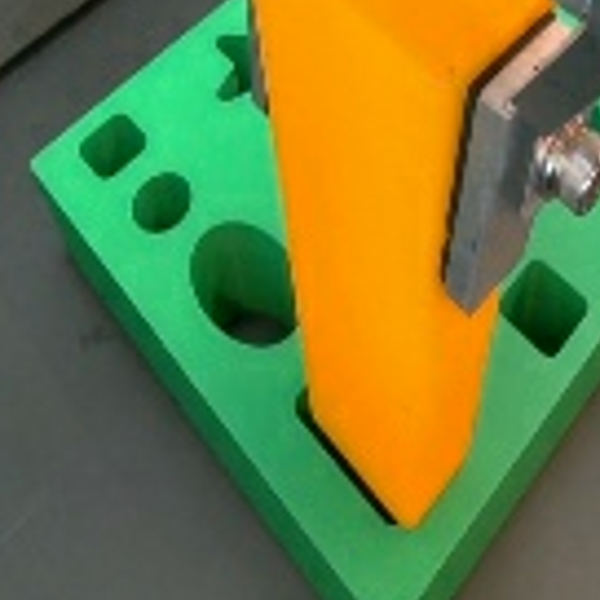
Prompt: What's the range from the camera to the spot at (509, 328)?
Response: around 25.7 centimetres

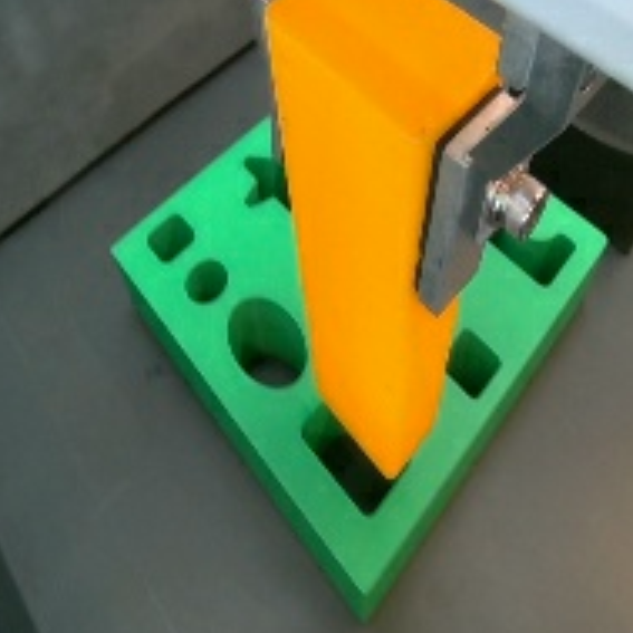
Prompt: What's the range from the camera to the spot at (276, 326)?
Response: around 33.4 centimetres

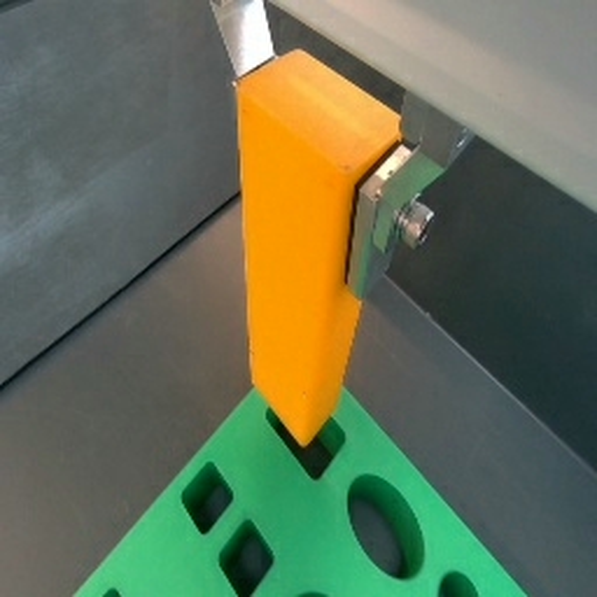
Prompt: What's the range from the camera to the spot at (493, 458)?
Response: around 30.5 centimetres

